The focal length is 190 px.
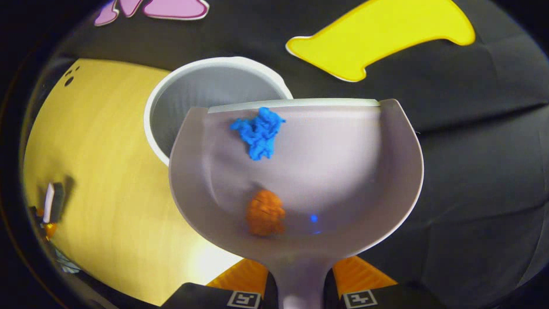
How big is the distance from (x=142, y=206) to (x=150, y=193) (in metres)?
0.05

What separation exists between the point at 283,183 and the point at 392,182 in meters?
0.10

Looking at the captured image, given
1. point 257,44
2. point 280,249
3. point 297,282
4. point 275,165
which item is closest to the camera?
point 297,282

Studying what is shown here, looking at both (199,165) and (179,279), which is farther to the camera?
(179,279)

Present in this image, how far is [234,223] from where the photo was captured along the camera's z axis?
0.15 meters

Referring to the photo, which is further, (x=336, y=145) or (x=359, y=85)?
(x=359, y=85)

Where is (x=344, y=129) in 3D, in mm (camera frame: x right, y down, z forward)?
(64, -27, 163)

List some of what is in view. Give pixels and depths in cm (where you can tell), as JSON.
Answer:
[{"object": "dustpan", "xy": [299, 183], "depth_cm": 16.1}, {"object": "orange scrap", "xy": [265, 213], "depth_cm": 14.9}, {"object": "white garbage bin", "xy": [205, 90]}, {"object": "yellow wooden desktop", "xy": [99, 183]}, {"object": "crumpled blue scrap", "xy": [258, 131], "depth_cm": 16.9}]

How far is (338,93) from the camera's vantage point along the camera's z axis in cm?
37.4

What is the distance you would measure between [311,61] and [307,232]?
1.023 feet

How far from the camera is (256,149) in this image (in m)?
0.17

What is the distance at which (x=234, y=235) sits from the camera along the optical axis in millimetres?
132

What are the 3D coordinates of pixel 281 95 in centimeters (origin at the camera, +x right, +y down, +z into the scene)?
(0.9, -10.7, 28.6)

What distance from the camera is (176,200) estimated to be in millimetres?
125

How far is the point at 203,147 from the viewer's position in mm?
176

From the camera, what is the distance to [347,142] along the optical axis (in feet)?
0.53

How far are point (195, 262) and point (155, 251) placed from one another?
120mm

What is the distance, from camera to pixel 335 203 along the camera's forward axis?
151 millimetres
